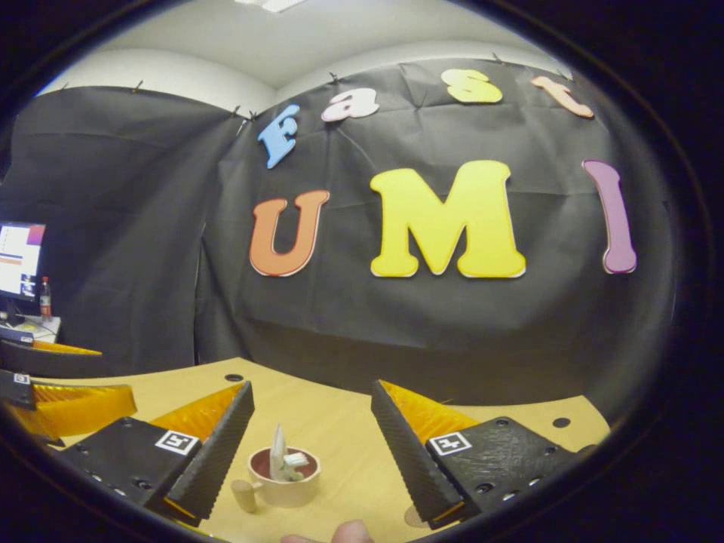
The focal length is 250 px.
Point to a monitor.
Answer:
(11, 258)

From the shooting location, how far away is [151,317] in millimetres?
727

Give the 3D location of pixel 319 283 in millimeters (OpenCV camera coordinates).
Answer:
(-108, 36, 610)

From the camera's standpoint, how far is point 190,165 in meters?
0.898

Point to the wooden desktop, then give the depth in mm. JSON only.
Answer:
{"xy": [329, 422], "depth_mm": 375}

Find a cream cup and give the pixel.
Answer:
(284, 486)

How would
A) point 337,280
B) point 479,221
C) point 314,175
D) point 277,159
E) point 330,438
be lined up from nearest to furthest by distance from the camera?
point 330,438 → point 479,221 → point 337,280 → point 314,175 → point 277,159

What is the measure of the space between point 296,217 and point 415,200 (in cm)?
37.0

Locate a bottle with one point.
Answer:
[46, 296]

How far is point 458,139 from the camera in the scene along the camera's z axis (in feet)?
1.732

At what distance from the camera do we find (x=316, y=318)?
1.914ft

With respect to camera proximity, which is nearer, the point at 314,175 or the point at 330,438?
the point at 330,438

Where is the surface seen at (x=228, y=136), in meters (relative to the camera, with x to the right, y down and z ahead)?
(-0.733, -0.928, 1.046)

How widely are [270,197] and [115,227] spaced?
76.7cm

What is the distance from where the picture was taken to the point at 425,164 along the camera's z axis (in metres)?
0.561

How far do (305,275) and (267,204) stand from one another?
37.4cm

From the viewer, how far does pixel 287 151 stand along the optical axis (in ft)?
2.765

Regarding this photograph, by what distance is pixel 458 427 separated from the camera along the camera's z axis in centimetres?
8.1

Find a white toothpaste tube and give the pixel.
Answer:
[277,451]

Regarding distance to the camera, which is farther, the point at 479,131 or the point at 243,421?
the point at 479,131

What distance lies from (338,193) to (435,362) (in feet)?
1.830

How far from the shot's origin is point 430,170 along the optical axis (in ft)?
1.807
